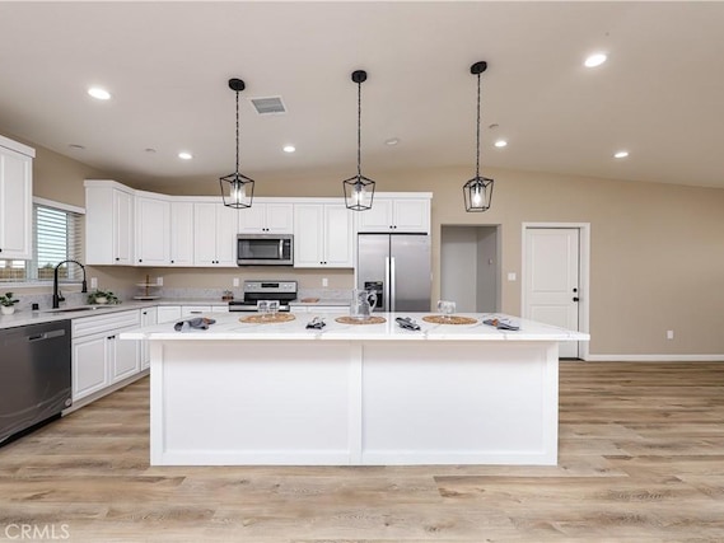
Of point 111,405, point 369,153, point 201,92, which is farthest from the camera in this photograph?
point 369,153

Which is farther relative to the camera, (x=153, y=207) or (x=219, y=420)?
(x=153, y=207)

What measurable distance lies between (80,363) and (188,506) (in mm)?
1992

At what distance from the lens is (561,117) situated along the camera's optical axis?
10.9ft

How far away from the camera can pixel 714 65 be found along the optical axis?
2.50 m

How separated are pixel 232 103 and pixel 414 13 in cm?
163

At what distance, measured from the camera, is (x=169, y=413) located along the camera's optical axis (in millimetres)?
2175

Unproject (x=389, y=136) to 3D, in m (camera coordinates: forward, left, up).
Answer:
(3.66, -0.30, 1.48)

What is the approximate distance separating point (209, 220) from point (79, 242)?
4.67ft

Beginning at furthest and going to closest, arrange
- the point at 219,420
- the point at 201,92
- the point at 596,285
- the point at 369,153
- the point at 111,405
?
1. the point at 596,285
2. the point at 369,153
3. the point at 111,405
4. the point at 201,92
5. the point at 219,420

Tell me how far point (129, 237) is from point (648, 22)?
5.21 metres

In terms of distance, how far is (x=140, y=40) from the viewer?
201 cm

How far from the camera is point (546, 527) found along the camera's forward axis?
5.64 feet

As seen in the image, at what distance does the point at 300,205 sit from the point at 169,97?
2.03 meters

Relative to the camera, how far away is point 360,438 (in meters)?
2.21

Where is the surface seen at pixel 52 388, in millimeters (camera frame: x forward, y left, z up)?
(2649, 2500, -945)

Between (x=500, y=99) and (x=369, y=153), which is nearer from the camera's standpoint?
(x=500, y=99)

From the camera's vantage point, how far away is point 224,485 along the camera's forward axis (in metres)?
1.99

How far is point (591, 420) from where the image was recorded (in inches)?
116

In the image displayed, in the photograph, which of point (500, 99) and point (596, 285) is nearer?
point (500, 99)

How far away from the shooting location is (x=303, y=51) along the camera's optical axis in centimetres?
221

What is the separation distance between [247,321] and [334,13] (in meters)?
1.99

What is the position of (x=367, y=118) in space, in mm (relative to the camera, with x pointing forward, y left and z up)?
(3200, -47, 1467)
